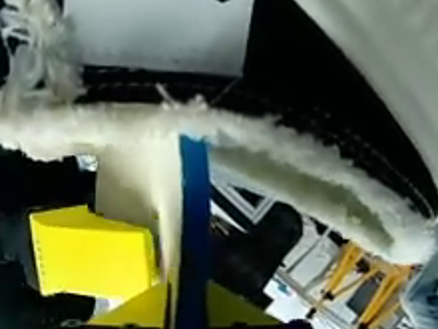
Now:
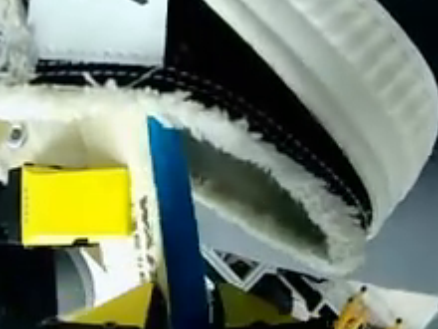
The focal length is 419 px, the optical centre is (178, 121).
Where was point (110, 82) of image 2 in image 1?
[196, 99]
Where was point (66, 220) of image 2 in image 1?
moved
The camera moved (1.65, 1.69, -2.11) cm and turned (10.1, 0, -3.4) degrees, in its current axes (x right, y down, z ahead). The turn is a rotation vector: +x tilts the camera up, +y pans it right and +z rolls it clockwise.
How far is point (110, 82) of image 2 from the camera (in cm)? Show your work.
Match in image 1: (196, 99)
Lens distortion: small
Corrected for the turn = (196, 99) rotated by (-10.1, 0, 3.4) degrees = (195, 174)
Shift in y = 174 - 82 = 92 px
Pixels from centre = 174 - 121 = 53 px
Depth = (focal length * move down - pixels from centre * move ahead) / shift = (419 * 1.69 - 53 * (-2.11)) / 92 = (708.11 - (-111.83)) / 92 = 819.94 / 92 = 8.9 cm
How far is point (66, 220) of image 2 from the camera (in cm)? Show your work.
Match in image 1: it moved, so can't triangulate
Depth ~ 13.1 cm
